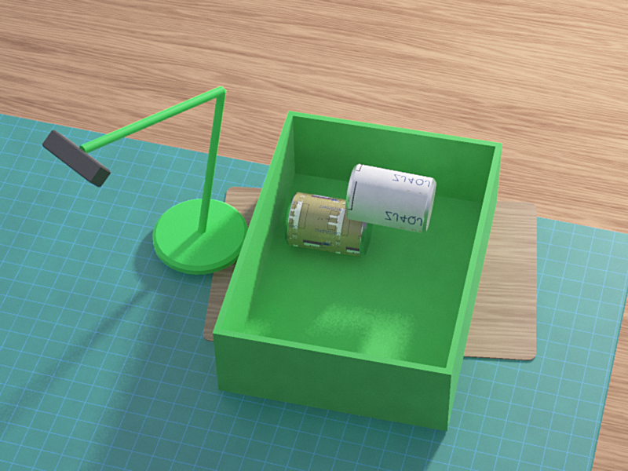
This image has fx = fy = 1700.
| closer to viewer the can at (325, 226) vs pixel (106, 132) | The can at (325, 226) |
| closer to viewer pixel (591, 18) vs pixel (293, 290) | Pixel (293, 290) |
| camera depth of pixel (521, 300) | 7.5 ft |
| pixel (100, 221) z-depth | 7.9 ft |
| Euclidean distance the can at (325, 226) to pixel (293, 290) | 0.3 ft |
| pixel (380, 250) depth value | 7.7 ft |
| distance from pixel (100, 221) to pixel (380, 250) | 1.3 ft |
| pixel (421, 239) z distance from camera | 7.7 ft |
